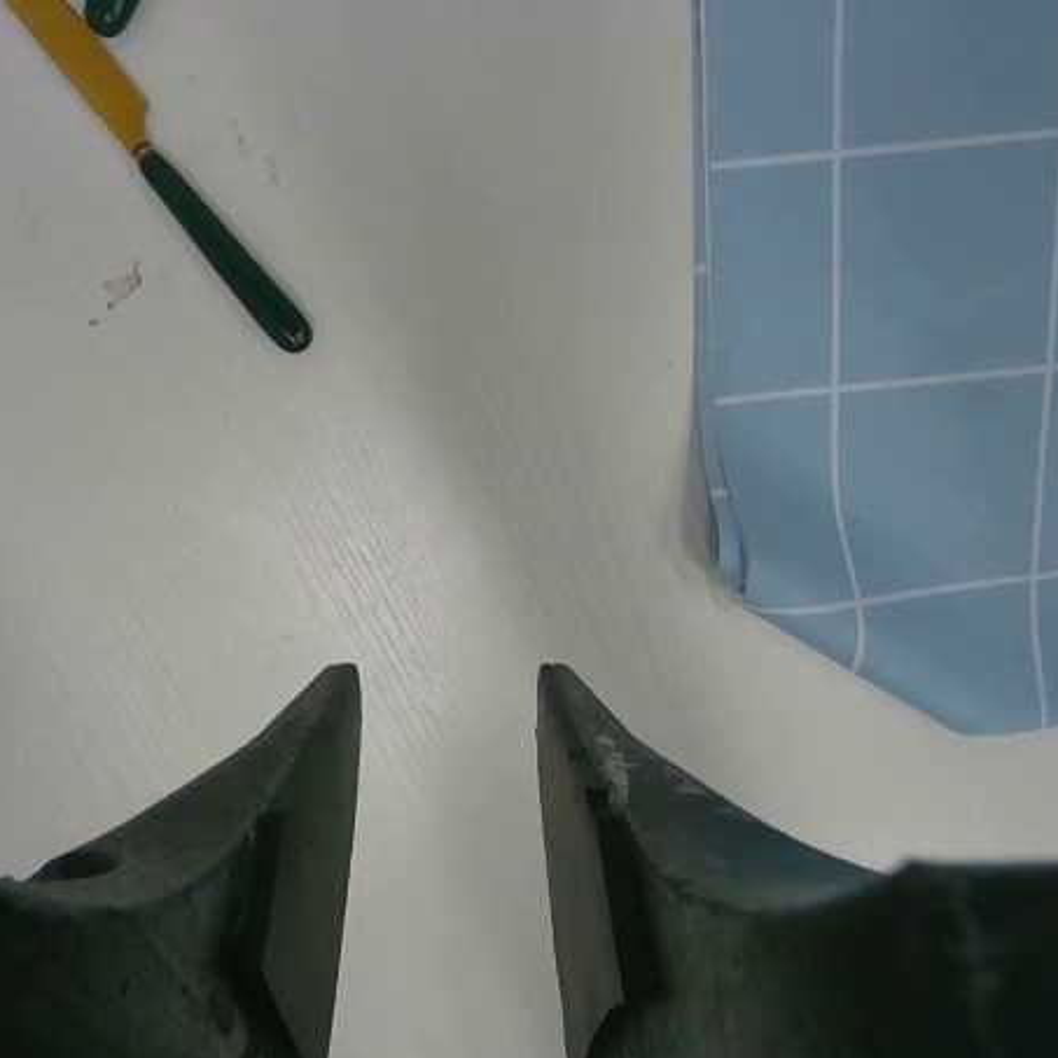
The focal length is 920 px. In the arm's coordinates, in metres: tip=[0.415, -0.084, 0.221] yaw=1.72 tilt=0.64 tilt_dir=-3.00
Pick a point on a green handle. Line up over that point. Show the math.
Green handle: at (164, 176)
Going straight down, the gripper lands at: (444, 484)
Error right in the image ≈ -0.096 m
Error up in the image ≈ 0.110 m
Image right, in the arm's axes = (cos(yaw), sin(yaw)) = (cos(1.72), sin(1.72)) = (-0.149, 0.989)
Image up, in the arm's axes = (-sin(yaw), cos(yaw)) = (-0.989, -0.149)
Move = error right * image right + error up * image up = -0.096 * (-0.149, 0.989) + 0.110 * (-0.989, -0.149) = (-0.094, -0.111) m
New position = tip + move = (0.415, -0.084) + (-0.094, -0.111) = (0.321, -0.195) m
Distance to move = sqrt((-0.094)^2 + (-0.111)^2) = 0.145 m
Lined up before moving (within 0.02 m)? 0.145 >= 0.02, so no
